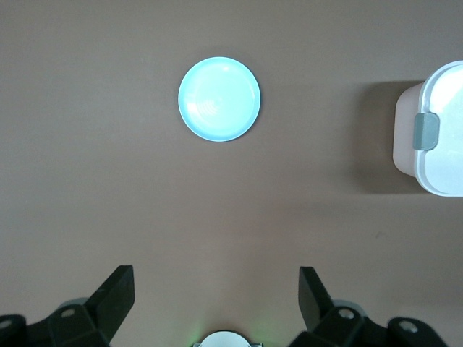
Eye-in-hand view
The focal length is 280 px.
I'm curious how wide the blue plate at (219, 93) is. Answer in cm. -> 18.3 cm
